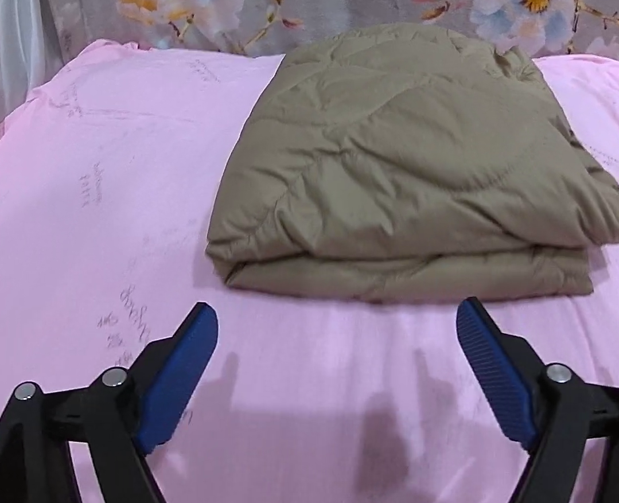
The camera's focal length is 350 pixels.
(1) Work out how far the brown jacket at <403, 171> is from the surface at <507, 69>.
Solution: 20.8 cm
(2) Along the viewing direction, how far away is the surface at <86, 111>?
Solution: 39.9 cm
(3) Is the brown jacket at <403, 171> more in the foreground than the pink bed sheet at <65, 200>? Yes or no?
Solution: Yes
(4) am i right that the surface at <507, 69> is further from camera than the surface at <303, 444>
Yes or no?
Solution: Yes
(5) Find the depth of the surface at <517, 287>.
Solution: 17.0 cm
